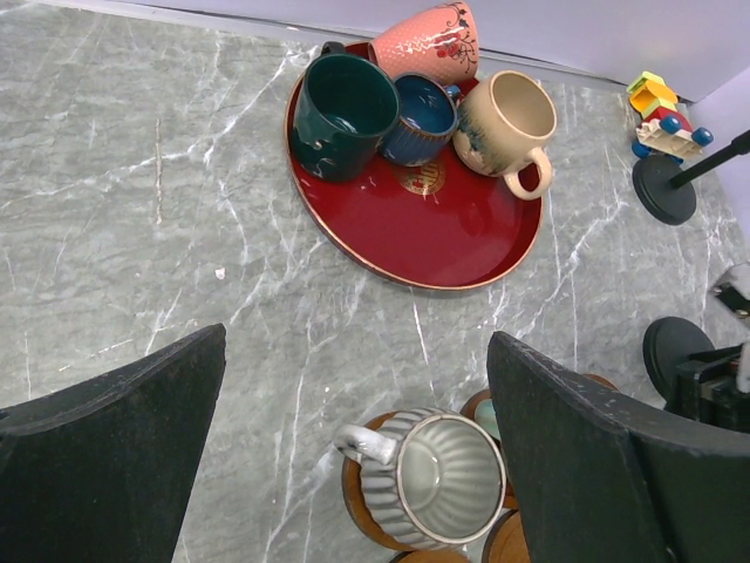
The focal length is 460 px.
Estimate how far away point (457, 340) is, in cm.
45.7
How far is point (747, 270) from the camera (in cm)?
28.3
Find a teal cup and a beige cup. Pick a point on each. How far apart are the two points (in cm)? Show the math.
Teal cup: at (347, 104), depth ≈ 44.9 cm
Beige cup: at (485, 147), depth ≈ 47.3 cm
Offset in the image plane ≈ 14.6 cm
Depth offset = 47.3 − 44.9 = 2.4 cm
Distance = √(offset in the image plane² + depth offset²) = √(14.6² + 2.4²) = 14.8 cm
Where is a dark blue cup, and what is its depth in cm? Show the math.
Location: (417, 96)
Edge pixels: (412, 165), (431, 79)
Size in pixels = √((431 − 412)² + (165 − 79)²) = 88 px
Physical size ≈ 9.0 cm
Distance from the camera = focal length × physical size / size in pixels = 460 × 9.0 / 88 = 47.0 cm
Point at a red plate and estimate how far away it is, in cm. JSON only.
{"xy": [438, 225], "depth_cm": 49.1}
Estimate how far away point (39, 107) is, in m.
0.384
